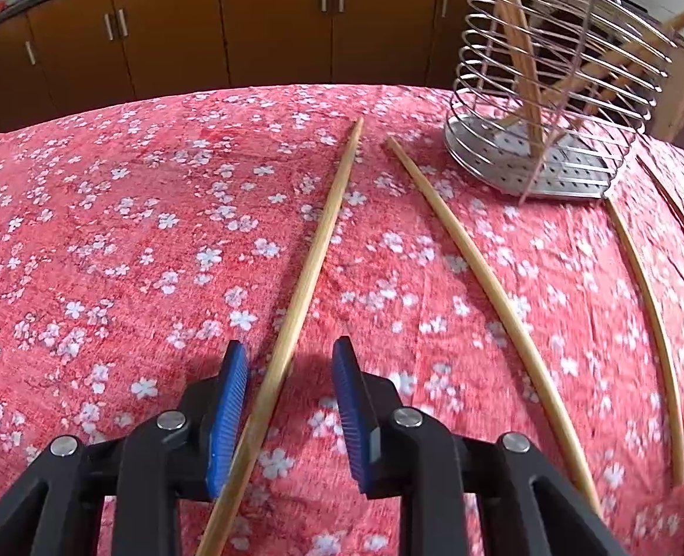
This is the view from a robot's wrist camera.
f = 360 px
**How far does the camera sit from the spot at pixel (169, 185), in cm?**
18.1

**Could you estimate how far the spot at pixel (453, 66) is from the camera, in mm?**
1212

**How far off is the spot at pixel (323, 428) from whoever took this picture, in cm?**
11.5

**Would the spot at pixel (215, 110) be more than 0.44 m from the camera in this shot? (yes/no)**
no

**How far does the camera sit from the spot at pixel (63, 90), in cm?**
96.8

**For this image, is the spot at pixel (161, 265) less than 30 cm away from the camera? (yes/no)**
yes

